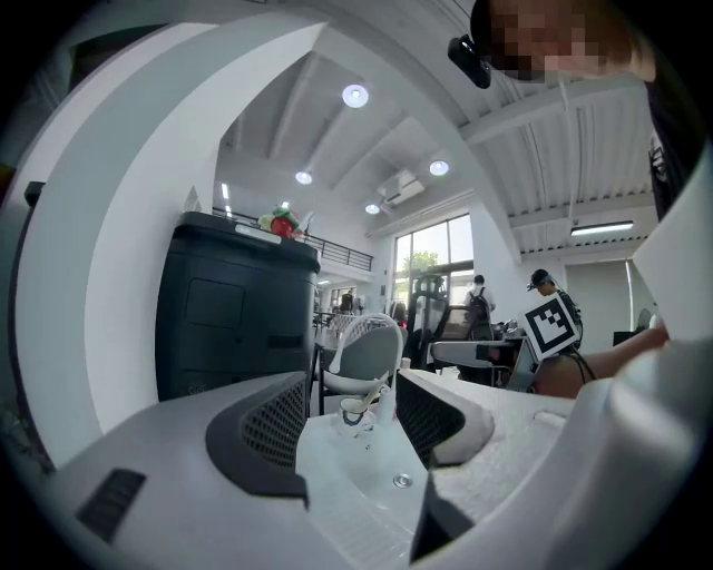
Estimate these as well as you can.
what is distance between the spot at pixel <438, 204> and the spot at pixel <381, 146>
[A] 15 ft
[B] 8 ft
B

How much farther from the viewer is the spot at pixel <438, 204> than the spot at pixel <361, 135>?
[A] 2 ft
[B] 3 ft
B

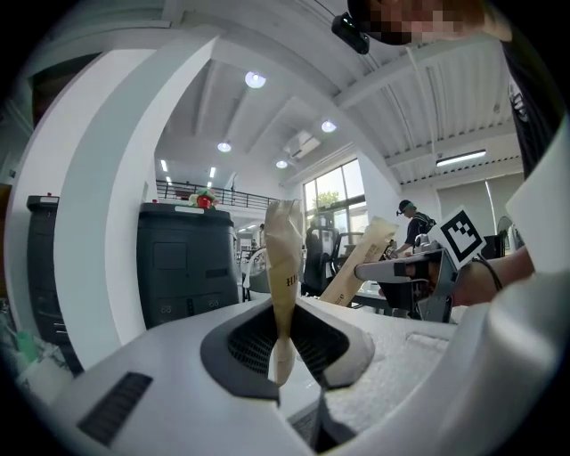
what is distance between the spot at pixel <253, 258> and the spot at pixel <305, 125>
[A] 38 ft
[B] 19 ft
B

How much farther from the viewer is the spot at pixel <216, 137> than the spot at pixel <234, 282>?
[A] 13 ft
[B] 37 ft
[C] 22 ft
A

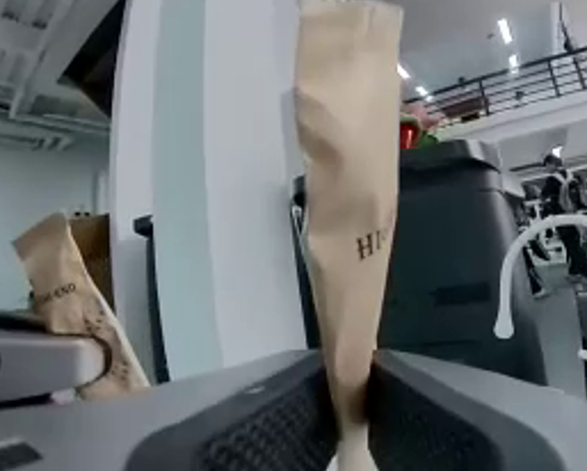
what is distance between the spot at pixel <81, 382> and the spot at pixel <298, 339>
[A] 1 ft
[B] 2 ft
B

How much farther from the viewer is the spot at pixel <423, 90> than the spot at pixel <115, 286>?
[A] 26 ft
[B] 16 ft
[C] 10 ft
B

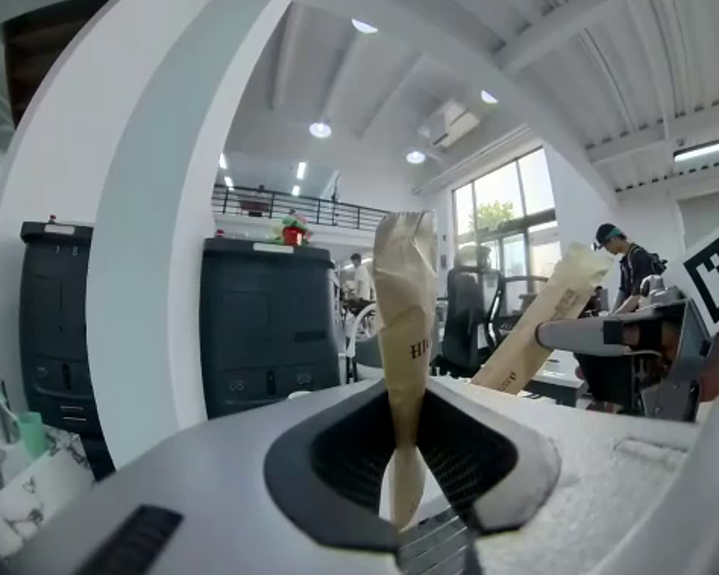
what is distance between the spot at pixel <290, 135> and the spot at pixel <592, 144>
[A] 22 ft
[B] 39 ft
A

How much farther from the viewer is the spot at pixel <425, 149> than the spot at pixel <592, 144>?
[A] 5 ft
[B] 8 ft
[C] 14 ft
C

